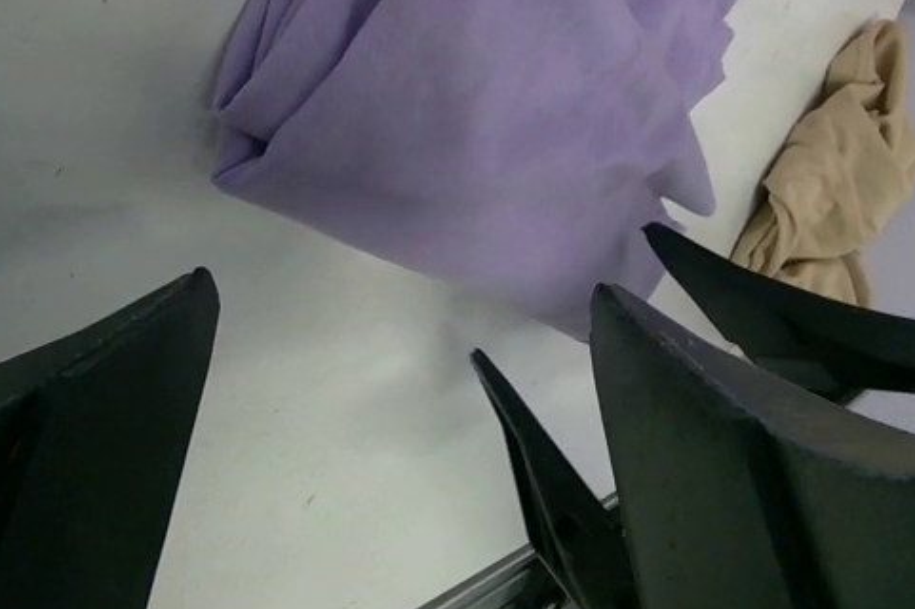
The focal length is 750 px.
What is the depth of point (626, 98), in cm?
24.0
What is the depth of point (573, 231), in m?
0.25
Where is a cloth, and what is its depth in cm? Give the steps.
Location: (849, 164)
Endpoints: (792, 133), (913, 183)
Span in the image = √((913 - 792)² + (183 - 133)²) = 131 px
Actual span ≈ 9.6 cm
Depth = focal length · actual span / span in the image = 750 · 9.6 / 131 = 55.0 cm
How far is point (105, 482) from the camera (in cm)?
10.1
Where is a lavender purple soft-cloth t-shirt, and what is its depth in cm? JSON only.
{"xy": [474, 59], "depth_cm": 18.8}
